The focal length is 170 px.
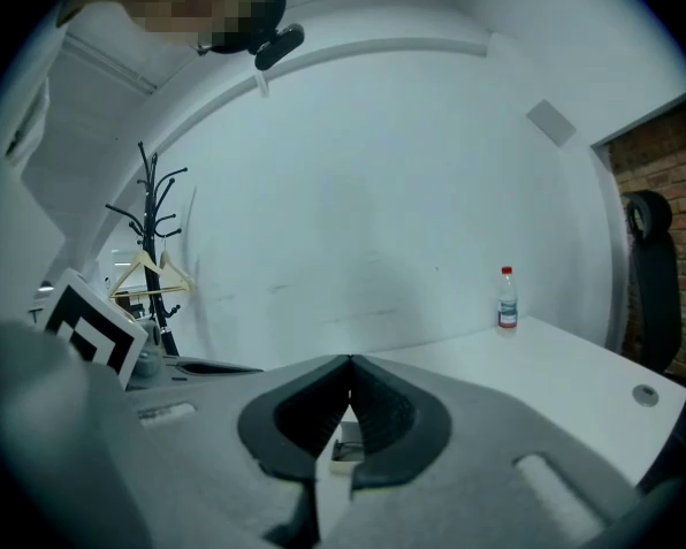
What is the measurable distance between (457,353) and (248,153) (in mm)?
1142

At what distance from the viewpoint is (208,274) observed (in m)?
0.72

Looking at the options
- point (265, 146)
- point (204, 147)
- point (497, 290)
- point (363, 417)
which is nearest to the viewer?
point (363, 417)

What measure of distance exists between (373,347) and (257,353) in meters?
0.51

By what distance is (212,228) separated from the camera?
70.2cm

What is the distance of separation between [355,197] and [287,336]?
0.59 metres

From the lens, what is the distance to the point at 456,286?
535mm

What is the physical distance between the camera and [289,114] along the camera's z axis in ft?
1.94

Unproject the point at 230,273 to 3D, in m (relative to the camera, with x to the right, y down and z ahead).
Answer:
(-0.495, 0.000, 0.696)

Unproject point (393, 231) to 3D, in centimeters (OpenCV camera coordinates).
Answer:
(17.0, -14.4, 56.3)

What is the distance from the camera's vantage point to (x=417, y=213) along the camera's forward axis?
1.779 feet

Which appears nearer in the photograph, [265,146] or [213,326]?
[265,146]

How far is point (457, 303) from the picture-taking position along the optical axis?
0.54 m

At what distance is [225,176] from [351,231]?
0.68 m

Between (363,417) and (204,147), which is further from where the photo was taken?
(204,147)

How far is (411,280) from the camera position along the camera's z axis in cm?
56.4

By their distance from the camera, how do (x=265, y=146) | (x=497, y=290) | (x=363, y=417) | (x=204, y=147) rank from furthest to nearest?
(x=204, y=147) → (x=265, y=146) → (x=497, y=290) → (x=363, y=417)

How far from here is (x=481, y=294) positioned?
1.698 ft

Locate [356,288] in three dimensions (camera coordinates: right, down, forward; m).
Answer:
(0.046, 0.048, 0.601)

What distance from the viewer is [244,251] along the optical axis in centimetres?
67.3

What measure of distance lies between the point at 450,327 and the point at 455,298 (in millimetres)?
106

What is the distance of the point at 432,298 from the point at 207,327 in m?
1.03

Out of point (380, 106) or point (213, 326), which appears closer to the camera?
point (380, 106)
